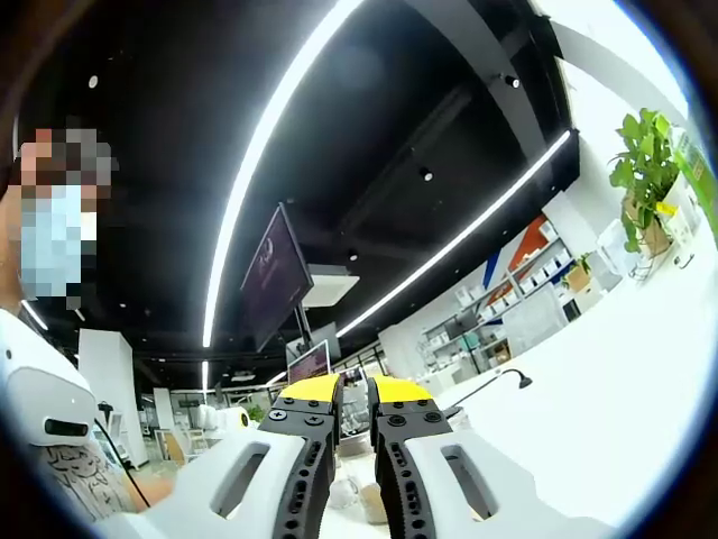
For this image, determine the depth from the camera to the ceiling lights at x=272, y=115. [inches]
Estimated at 51 inches.

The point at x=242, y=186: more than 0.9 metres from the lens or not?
yes

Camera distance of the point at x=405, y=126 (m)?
About 2.12 metres.

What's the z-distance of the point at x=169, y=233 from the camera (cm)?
220 centimetres from the camera.

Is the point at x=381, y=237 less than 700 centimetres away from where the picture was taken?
yes

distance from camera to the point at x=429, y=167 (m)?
Its depth is about 2.65 metres.

